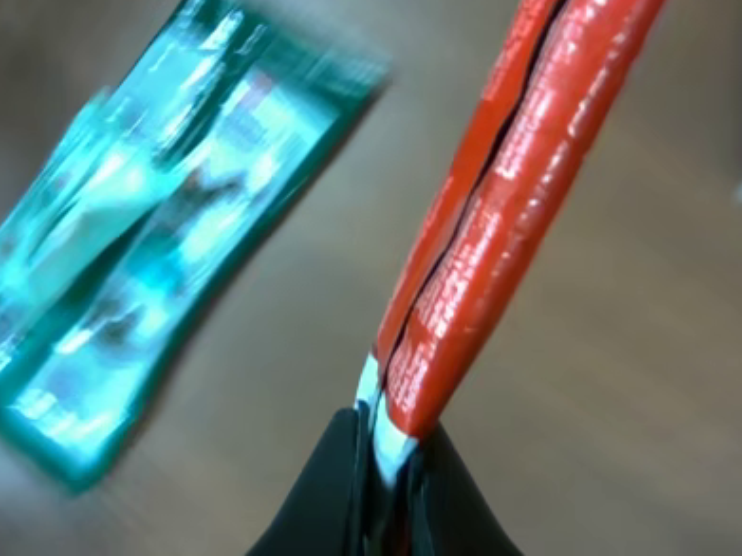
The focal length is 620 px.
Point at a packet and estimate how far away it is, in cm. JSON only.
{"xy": [302, 93], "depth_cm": 35.5}
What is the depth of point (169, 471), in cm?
34.1
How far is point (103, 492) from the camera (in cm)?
34.6
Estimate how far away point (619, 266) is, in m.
0.320
